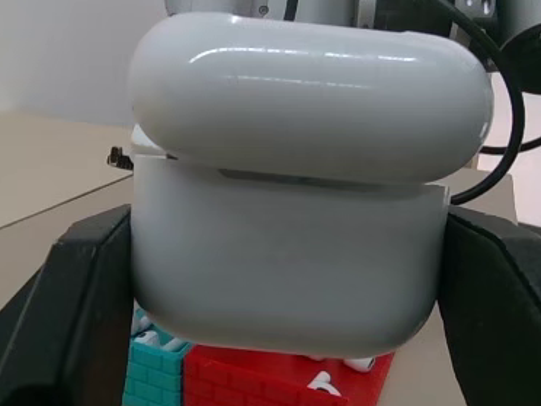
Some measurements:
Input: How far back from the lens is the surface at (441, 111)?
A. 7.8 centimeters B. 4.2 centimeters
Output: A
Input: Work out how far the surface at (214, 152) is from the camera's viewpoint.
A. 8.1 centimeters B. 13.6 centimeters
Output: A
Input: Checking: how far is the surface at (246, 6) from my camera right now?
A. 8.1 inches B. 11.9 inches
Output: B
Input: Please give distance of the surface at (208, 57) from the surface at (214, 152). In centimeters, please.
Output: 1.3 centimeters.
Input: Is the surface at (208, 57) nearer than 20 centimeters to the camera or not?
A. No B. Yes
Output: B
